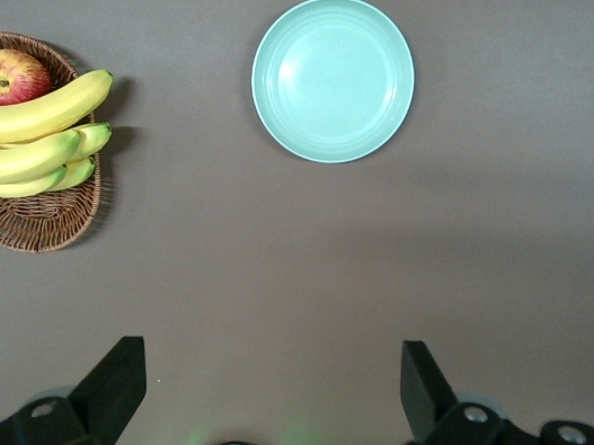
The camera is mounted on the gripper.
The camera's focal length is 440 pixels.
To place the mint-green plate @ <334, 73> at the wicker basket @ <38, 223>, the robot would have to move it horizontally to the left in the image.
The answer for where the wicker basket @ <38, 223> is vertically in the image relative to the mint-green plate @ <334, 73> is down.
